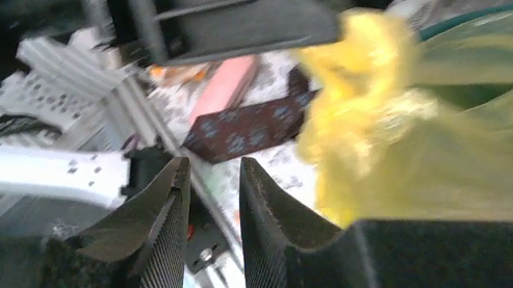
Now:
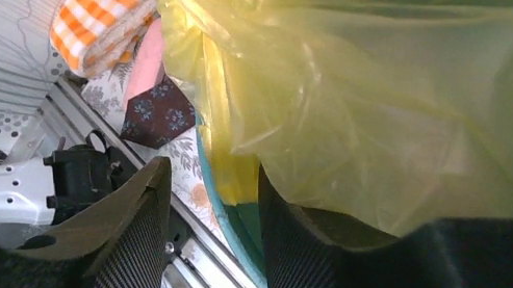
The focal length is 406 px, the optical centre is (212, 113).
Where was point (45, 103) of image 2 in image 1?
[110, 95]
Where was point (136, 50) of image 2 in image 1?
[210, 73]
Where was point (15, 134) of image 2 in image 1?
[76, 116]
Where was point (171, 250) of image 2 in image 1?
[207, 257]
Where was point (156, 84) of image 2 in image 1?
[225, 109]
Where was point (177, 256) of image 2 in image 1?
[211, 263]
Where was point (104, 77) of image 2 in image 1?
[173, 88]
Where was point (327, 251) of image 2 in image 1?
on the gripper
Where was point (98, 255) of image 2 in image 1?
on the gripper
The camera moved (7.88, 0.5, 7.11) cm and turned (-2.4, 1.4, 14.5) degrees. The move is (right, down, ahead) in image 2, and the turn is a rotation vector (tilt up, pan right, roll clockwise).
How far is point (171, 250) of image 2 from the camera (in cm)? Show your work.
Match in image 1: (207, 257)
Lens distortion: small
Without the rotation = (207, 257) rotated by (2.4, -1.4, -14.5) degrees = (231, 236)
Disparity in x = 231 - 171 = 60 px
Pixels from centre = 231 - 212 = 19 px
Depth = (focal length * move right - pixels from centre * move ahead) / disparity = (406 * 7.88 - 19 * 7.11) / 60 = (3199.28 - 135.09) / 60 = 3064.19 / 60 = 51.1 cm
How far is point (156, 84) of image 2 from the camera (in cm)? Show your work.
Match in image 1: (225, 109)
Lens distortion: small
Without the rotation = (225, 109) rotated by (2.4, -1.4, -14.5) degrees = (212, 90)
Disparity in x = 212 - 156 = 56 px
Pixels from centre = 212 - 212 = 0 px
Depth = (focal length * move right - pixels from centre * move ahead) / disparity = (406 * 7.88 - 0 * 7.11) / 56 = (3199.28 - 0) / 56 = 3199.28 / 56 = 57.1 cm
